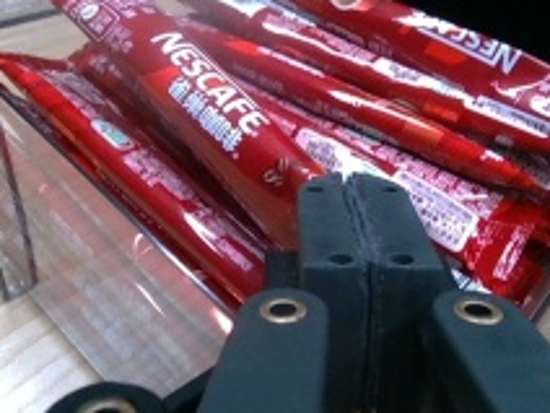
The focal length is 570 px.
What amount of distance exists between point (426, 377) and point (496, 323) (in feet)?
0.05

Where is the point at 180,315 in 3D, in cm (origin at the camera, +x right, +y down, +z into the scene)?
(-2.2, 2.5, 13.3)

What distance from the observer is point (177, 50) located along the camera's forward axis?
0.438ft

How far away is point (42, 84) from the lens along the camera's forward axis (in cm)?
15.2

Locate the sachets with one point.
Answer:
[284, 125]

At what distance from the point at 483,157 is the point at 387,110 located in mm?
29

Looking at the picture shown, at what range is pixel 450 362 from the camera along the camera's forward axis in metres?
0.07

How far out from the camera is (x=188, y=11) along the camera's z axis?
0.19 m

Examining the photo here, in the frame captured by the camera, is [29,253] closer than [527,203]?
No

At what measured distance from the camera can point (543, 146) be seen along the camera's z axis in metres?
0.15

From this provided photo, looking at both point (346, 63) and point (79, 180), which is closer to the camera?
point (79, 180)

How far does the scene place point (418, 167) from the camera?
15.3cm

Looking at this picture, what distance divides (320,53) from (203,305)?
0.09 m

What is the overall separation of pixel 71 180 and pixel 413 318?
0.10 metres

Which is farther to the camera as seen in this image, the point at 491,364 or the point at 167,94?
the point at 167,94

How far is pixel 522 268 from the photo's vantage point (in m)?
0.14

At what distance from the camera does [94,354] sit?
18.8cm

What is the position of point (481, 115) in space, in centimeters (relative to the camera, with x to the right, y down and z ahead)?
(5.9, -2.6, 15.9)
